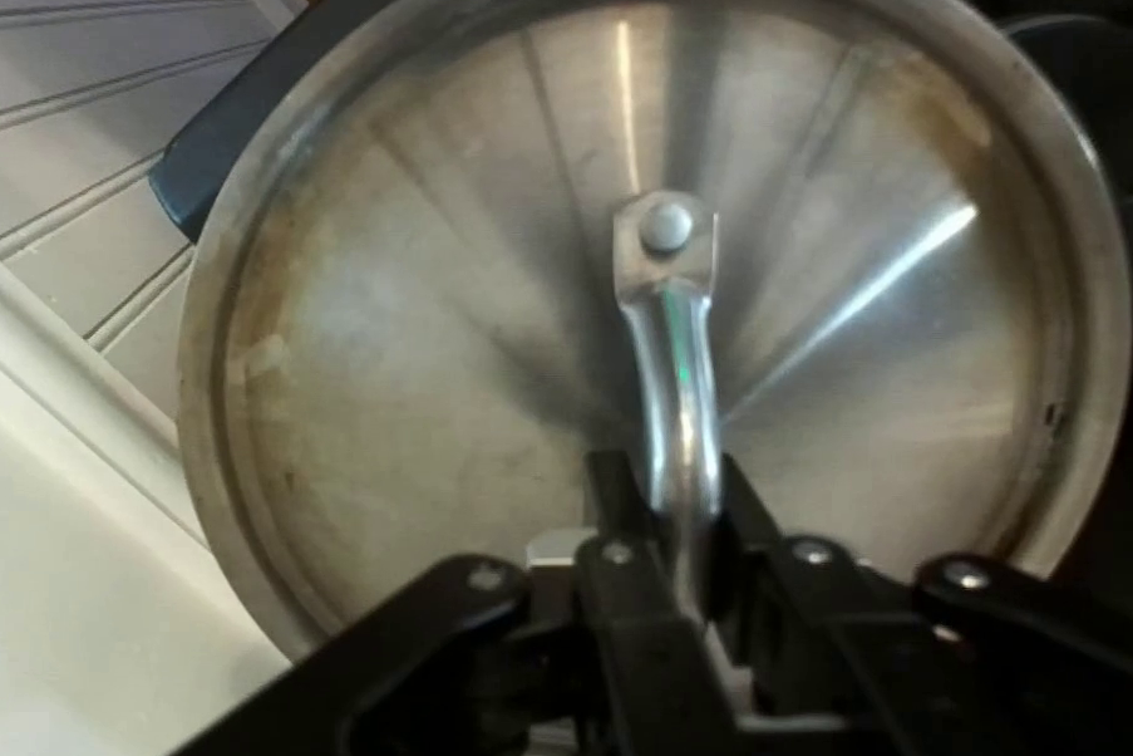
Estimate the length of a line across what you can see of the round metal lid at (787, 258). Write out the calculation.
True size ≈ 17.8 cm
Edge pixels: (185, 323), (1116, 223)
Size in the image = sqrt((1116 - 185)^2 + (323 - 223)^2) = 936 px
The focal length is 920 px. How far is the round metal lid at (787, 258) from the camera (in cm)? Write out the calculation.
Depth = focal length * true size / size in the image = 920 * 17.8 / 936 = 17.5 cm
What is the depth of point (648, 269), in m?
0.162
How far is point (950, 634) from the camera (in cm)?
11.6
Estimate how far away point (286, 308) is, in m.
0.187
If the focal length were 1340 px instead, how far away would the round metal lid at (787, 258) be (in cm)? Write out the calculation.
Depth = focal length * true size / size in the image = 1340 * 17.8 / 936 = 25.5 cm
